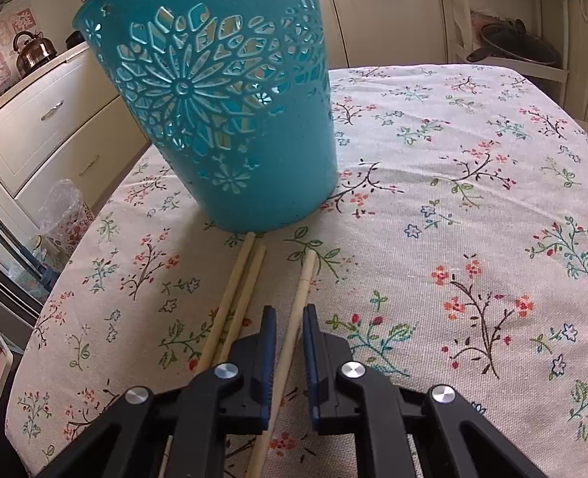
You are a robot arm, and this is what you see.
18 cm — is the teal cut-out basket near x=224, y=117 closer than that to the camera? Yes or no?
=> yes
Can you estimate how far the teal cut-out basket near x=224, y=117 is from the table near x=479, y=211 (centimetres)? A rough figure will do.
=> 14 cm
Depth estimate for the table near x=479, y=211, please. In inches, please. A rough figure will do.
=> 6 in
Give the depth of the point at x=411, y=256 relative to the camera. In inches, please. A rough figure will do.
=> 5 in
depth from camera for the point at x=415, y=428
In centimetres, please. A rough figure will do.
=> 6 cm
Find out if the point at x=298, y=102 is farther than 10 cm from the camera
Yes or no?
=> yes
